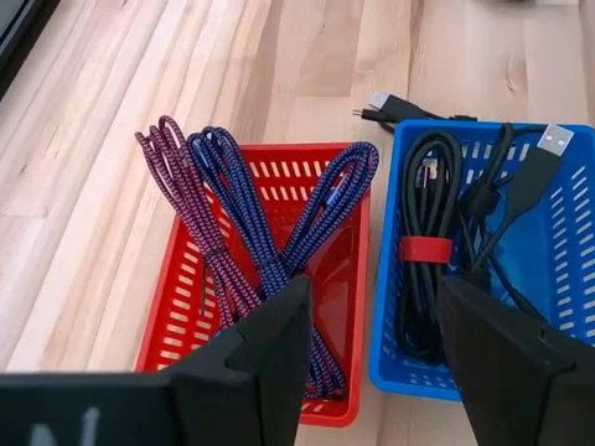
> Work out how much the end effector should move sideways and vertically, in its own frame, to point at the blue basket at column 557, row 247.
It's 4.8 in to the right and 1.6 in down in the gripper's frame.
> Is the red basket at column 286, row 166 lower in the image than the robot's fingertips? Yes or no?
No.
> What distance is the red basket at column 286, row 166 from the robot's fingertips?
6.4 in.
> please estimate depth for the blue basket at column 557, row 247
Approximately 9.6 in.
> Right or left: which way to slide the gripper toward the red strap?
I'm going with right.
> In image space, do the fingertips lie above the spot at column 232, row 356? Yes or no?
Yes.
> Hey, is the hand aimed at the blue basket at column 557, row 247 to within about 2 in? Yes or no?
No.
